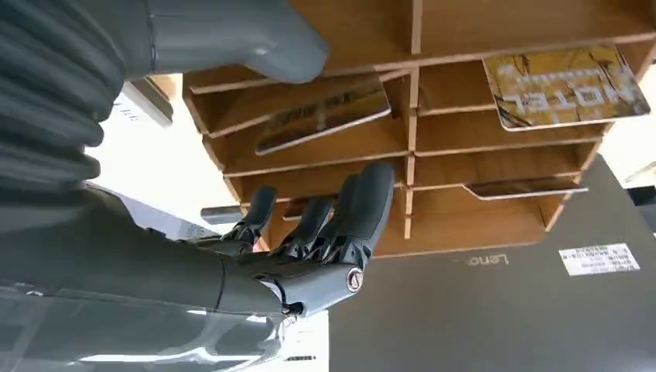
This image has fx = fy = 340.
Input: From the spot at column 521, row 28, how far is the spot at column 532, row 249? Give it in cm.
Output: 31.0 centimeters
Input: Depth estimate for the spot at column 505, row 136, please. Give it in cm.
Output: 17.5 centimeters
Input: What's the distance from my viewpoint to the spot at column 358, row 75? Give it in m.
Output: 0.139 meters
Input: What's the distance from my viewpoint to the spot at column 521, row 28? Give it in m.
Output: 0.137 meters
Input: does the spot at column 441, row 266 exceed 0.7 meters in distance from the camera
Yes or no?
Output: no
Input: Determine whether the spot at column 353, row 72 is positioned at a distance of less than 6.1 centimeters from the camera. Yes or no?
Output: no
